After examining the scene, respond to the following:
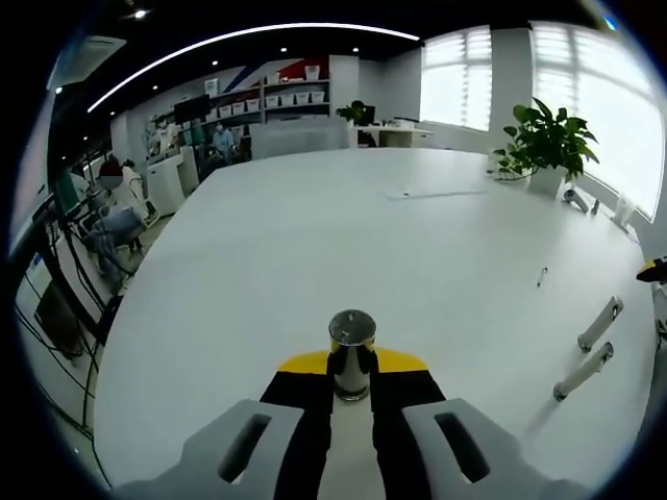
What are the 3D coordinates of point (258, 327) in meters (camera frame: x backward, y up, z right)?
(-0.167, -0.060, -0.074)

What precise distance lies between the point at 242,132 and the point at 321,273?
5.00m

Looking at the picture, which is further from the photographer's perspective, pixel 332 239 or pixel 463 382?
pixel 332 239

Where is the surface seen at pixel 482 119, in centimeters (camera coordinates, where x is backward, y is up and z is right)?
(-217.1, 185.5, 183.3)

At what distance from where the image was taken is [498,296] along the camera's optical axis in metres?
0.19

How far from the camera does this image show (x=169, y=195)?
2.13 m

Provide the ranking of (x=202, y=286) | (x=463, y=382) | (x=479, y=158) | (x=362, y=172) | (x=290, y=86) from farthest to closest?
(x=290, y=86) → (x=479, y=158) → (x=362, y=172) → (x=202, y=286) → (x=463, y=382)

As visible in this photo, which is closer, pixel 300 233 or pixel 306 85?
pixel 300 233

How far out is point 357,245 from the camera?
26.4cm

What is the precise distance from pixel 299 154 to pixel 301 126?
158mm

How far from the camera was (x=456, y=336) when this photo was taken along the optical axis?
15.6 cm

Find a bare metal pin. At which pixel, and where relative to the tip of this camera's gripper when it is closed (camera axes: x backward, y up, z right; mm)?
[351, 349], offset (28, 19, -2)

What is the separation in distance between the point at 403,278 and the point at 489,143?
3016 mm

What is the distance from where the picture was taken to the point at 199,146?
2633 millimetres

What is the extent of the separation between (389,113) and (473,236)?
15.991 ft

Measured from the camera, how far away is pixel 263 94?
3.46m

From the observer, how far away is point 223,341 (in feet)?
0.50

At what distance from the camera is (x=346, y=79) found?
12.294ft
